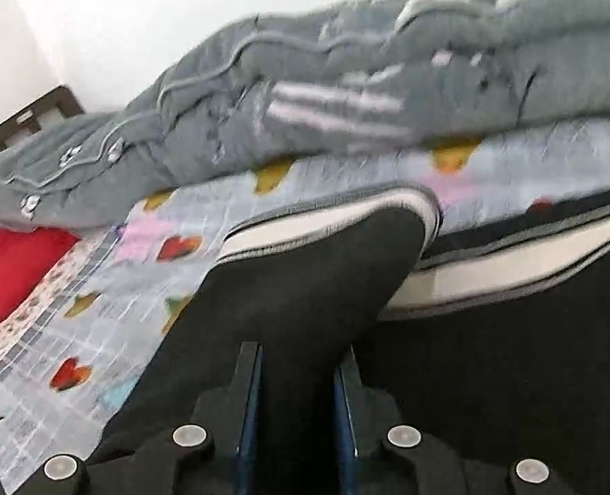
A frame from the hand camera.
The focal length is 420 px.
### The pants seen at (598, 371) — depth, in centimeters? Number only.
17.0

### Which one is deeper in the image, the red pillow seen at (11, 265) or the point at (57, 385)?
red pillow seen at (11, 265)

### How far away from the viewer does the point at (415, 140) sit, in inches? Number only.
17.2

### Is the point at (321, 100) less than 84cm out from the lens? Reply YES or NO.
YES.

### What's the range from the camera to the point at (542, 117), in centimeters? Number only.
35.9

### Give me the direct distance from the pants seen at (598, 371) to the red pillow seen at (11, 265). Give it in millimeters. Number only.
978

